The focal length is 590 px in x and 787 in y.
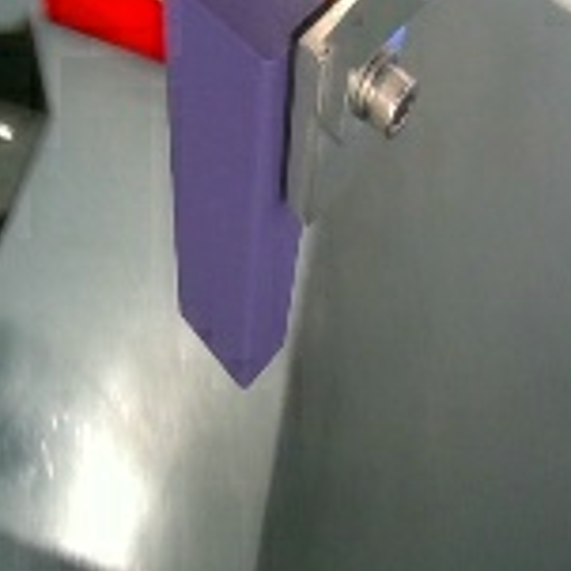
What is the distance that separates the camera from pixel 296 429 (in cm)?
34.6

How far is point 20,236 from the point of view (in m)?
0.39

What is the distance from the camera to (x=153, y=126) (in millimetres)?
437

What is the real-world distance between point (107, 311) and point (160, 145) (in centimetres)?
11.0

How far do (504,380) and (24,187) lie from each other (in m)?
0.32

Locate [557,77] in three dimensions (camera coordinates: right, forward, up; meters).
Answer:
(0.143, 0.320, 0.083)

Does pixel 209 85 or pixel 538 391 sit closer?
pixel 209 85

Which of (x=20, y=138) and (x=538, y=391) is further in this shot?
(x=20, y=138)

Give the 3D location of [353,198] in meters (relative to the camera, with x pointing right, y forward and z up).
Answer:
(0.045, 0.397, 0.044)

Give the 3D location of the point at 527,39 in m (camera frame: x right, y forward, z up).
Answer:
(0.139, 0.347, 0.107)

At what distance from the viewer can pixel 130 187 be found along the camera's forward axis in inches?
16.31

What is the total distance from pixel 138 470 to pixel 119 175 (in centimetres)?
16.3

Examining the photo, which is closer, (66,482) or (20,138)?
(66,482)

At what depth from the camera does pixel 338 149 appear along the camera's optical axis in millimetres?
122

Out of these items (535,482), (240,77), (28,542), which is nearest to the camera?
(240,77)

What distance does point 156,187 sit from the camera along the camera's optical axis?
41.7 cm

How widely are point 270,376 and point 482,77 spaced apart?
7.38 inches

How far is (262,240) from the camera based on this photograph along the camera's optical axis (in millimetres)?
143

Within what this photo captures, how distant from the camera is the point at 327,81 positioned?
11.0 cm

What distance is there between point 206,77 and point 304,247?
0.29 meters

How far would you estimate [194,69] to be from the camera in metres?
0.13

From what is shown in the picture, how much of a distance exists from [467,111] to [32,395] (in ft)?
0.95

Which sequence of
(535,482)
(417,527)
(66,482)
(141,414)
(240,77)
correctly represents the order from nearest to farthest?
(240,77)
(535,482)
(417,527)
(66,482)
(141,414)
